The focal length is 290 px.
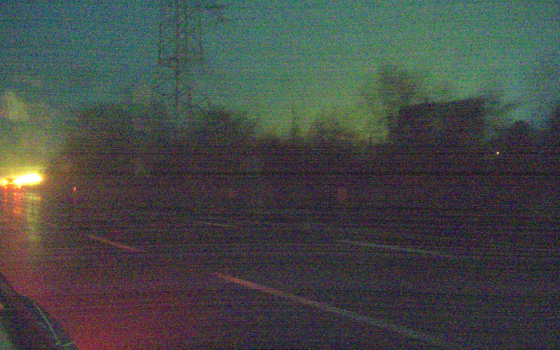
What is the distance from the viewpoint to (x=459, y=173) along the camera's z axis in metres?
17.4

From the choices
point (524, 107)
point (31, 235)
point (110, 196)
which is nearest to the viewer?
point (31, 235)

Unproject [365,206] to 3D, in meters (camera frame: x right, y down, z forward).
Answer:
(4.65, 1.62, 15.10)

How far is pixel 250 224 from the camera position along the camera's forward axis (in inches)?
972

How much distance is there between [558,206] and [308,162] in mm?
13898

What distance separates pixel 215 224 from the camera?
26.7m

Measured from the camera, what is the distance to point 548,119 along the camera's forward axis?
1683 centimetres

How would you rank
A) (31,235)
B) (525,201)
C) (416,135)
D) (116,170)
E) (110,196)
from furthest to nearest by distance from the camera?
1. (116,170)
2. (110,196)
3. (416,135)
4. (525,201)
5. (31,235)

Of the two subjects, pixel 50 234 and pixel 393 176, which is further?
pixel 393 176

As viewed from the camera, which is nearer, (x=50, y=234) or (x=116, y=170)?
(x=50, y=234)

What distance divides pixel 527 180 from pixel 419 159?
5.35 metres

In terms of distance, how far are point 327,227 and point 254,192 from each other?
20.8ft

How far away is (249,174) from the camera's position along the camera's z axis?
83.3ft

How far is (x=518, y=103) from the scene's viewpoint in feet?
57.5

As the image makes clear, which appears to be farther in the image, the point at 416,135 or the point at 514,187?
the point at 416,135

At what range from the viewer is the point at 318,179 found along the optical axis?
2141cm

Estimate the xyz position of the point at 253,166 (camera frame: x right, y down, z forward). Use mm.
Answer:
(-1874, -655, 24873)

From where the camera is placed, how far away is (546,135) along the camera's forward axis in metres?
16.0

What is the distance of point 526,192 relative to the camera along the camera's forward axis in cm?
1499

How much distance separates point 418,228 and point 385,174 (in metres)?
3.87

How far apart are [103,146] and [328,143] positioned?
33.9 m

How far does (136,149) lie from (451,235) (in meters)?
36.7

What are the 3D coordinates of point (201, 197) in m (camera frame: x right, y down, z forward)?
(-6.40, 1.96, 25.14)
